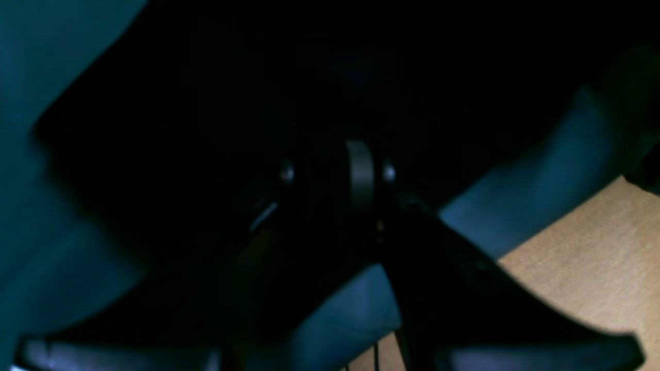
Input: What's the z-distance of pixel <32, 271> from the camera?
(A) 0.342 m (B) 0.184 m
Output: (B)
Input: I'm wondering how far pixel <47, 321> is from pixel <656, 285>.
(A) 1.418 m (B) 0.811 m
Output: (A)
Input: Would pixel <37, 38> be more than 0.08 m from the camera in this shot?
(A) No (B) Yes
Output: (B)
Input: I want the depth gap: how far behind pixel <347, 66> is pixel <47, 321>?
(A) 0.026 m (B) 0.045 m (C) 0.078 m
Output: (A)
Input: depth from camera for pixel <621, 211>
(A) 0.863 m (B) 1.342 m
Output: (A)
Input: quick check: pixel <656, 285> or pixel <381, 288> closer to cam?
(A) pixel <656, 285> (B) pixel <381, 288>
Output: (B)
Input: Measure how far pixel <37, 38> and pixel <32, 271> are from each other.
(A) 0.235 m (B) 0.153 m
Output: (B)
Input: Estimate the distance that separates pixel <381, 288> and pixel <347, 66>.
(A) 0.130 m (B) 0.062 m
Output: (A)
